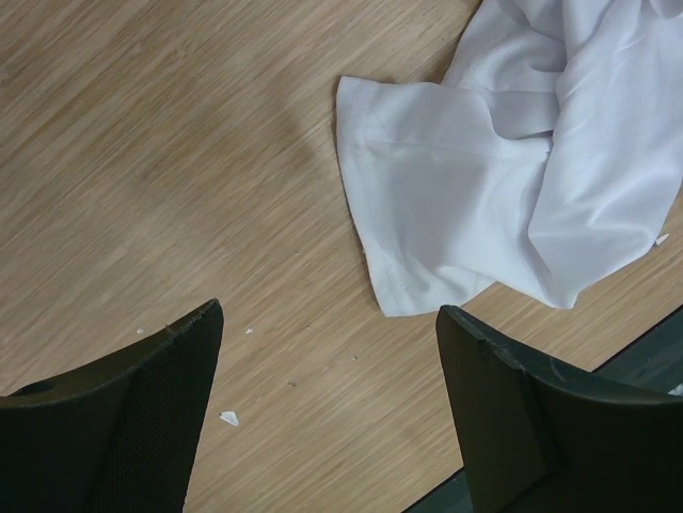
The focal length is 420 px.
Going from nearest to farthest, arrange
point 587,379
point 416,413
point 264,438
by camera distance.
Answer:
1. point 587,379
2. point 264,438
3. point 416,413

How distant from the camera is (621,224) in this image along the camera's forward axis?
0.202 metres

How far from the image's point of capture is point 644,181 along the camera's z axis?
0.650 feet

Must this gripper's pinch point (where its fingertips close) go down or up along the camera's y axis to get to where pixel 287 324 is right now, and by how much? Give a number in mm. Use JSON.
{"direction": "down", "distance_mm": 22}

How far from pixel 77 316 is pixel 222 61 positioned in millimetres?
148

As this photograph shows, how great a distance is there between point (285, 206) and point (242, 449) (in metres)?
0.183

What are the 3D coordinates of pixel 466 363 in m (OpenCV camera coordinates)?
(0.035, 0.029, 0.117)

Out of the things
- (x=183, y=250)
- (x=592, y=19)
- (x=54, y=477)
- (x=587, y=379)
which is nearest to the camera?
(x=54, y=477)

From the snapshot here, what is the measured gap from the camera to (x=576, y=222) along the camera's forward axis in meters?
0.205

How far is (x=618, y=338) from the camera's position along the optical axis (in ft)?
1.205

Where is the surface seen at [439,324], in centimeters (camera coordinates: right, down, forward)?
(3.4, 2.3, 14.7)

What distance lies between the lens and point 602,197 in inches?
7.73

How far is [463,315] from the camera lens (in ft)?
0.427

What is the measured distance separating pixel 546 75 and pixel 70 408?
206mm

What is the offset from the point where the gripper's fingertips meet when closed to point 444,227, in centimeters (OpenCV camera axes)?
(5.2, -3.3, 5.1)

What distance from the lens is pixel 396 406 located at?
322 millimetres

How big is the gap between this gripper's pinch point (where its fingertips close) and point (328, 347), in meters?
0.131

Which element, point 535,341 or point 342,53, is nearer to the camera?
point 342,53

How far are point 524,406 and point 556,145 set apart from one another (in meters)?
0.145

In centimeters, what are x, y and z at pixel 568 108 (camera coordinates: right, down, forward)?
(9.6, -6.4, 17.7)

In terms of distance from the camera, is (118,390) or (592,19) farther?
(592,19)

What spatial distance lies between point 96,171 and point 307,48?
0.110 meters

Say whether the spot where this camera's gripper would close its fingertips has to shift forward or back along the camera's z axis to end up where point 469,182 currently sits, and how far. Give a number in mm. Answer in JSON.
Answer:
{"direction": "forward", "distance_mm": 33}

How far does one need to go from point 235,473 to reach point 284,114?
255 mm

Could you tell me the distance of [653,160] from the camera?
196 mm

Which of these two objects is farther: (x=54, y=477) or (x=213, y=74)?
(x=213, y=74)

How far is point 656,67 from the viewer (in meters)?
0.187
